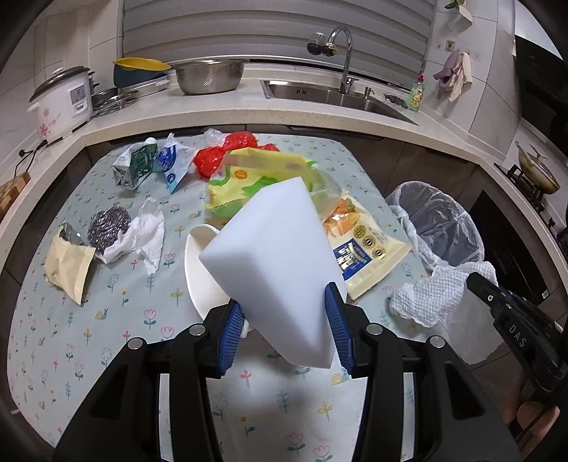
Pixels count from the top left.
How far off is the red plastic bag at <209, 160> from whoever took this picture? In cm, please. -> about 33.0 cm
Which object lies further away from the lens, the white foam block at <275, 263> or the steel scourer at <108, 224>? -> the steel scourer
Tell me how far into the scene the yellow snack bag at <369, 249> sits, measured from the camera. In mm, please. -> about 238 mm
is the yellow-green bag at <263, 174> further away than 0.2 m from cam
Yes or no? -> yes
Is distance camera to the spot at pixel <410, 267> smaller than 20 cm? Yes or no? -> no
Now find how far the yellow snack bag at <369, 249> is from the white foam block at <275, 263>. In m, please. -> about 0.177 m
